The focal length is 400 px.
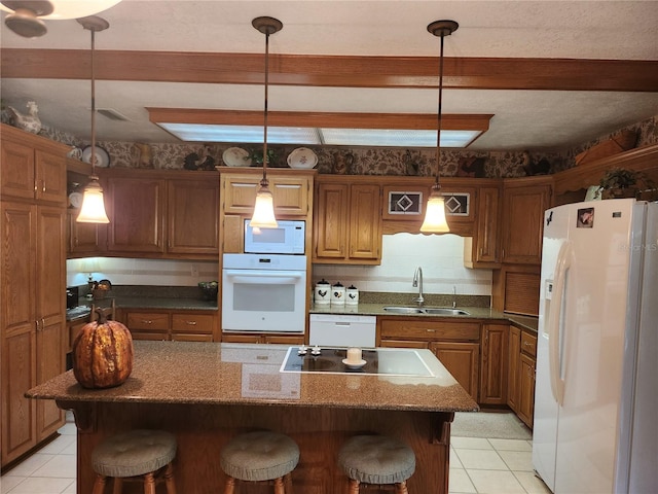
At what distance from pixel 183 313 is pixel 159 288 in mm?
738

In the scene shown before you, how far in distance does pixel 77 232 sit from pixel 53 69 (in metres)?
1.89

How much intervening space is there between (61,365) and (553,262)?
11.8ft

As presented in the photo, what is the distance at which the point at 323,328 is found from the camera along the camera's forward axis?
3.76 metres

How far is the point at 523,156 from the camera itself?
412 centimetres

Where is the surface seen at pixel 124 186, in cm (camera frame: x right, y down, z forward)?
(-205, -60, 404)

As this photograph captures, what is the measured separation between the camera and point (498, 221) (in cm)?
400

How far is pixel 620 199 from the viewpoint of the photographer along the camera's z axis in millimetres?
2092

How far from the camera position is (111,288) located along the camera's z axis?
14.0 feet

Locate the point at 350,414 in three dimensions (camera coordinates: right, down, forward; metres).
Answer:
(0.10, 0.83, 2.00)

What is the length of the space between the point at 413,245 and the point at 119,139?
10.7ft

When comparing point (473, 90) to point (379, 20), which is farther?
point (473, 90)

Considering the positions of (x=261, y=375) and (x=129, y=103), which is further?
(x=129, y=103)

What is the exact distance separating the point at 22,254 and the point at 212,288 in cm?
170

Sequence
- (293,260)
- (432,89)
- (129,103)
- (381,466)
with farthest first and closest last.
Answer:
(293,260)
(129,103)
(432,89)
(381,466)

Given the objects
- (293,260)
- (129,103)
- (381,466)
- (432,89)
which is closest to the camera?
(381,466)

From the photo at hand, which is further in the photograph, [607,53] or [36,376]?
[36,376]

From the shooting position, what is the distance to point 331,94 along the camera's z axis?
9.02 feet

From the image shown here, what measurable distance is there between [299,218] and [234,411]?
6.94 feet

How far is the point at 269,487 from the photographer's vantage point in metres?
2.00

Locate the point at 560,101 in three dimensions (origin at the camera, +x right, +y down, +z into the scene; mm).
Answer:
(1566, -983, 2717)

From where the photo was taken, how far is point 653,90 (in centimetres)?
221

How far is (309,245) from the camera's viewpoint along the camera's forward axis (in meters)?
3.79
